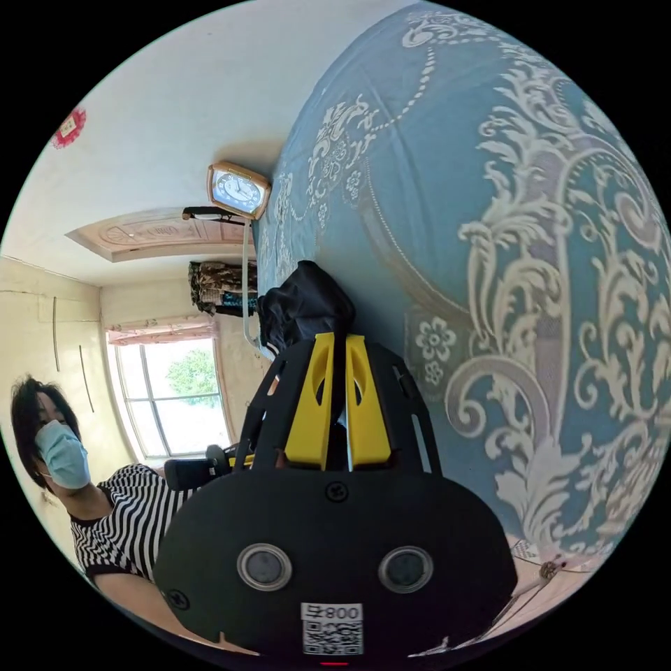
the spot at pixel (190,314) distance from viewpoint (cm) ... 285.3
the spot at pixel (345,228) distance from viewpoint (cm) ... 30.7
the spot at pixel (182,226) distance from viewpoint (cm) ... 138.4
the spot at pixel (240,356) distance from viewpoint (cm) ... 341.2
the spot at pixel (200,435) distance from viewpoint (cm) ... 325.5
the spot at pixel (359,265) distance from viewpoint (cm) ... 28.4
